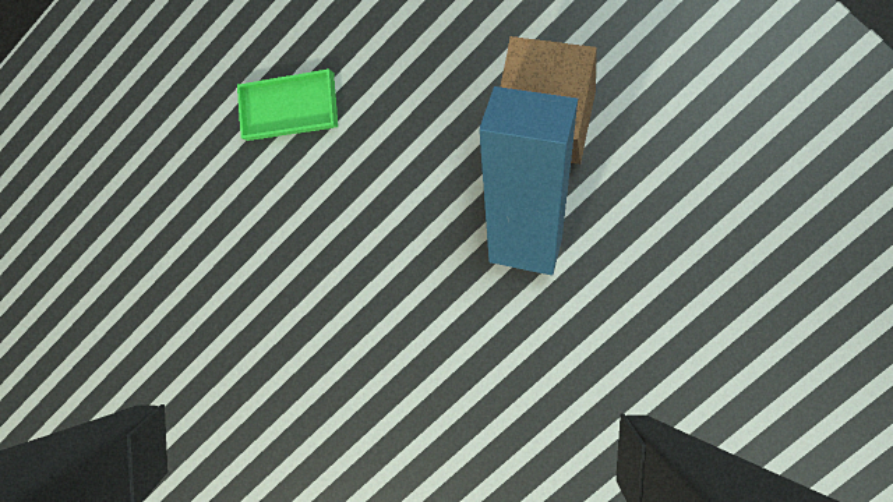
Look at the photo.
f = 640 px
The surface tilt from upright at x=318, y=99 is 90 deg.
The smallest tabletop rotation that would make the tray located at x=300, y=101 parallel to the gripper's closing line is 6 deg.
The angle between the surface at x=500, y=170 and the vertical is 30 deg.
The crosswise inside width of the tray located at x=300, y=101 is 4 centimetres.
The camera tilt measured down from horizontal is 77 deg.
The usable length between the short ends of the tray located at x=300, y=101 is 8 centimetres.
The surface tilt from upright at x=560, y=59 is 90 deg.
